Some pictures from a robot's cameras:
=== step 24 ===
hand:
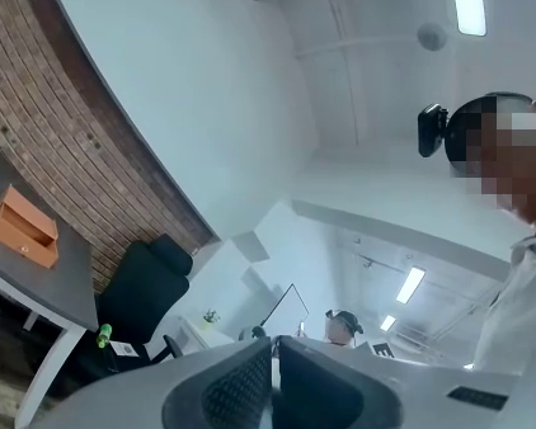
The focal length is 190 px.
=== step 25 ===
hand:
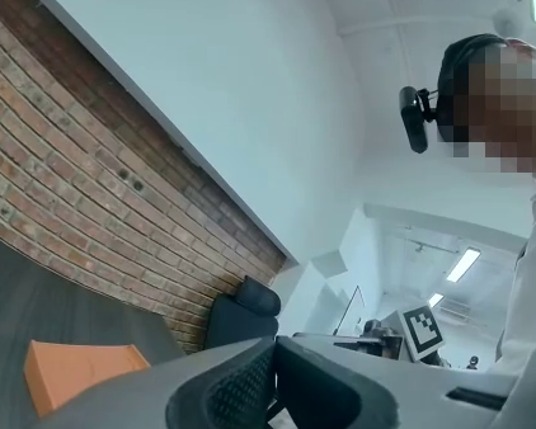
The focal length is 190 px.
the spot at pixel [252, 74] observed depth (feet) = 2.6
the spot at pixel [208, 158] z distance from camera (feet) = 2.4
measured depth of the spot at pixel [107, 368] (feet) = 0.7
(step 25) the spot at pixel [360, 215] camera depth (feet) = 4.8
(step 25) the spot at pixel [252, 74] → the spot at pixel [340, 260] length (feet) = 4.2
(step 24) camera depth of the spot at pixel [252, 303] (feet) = 6.8
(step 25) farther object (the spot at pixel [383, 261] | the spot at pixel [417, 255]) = spot at pixel [383, 261]
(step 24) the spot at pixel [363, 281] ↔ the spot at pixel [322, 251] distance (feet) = 5.2
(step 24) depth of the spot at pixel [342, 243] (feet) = 10.9
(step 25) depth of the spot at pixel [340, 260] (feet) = 4.4
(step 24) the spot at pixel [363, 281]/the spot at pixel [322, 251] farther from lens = spot at pixel [363, 281]
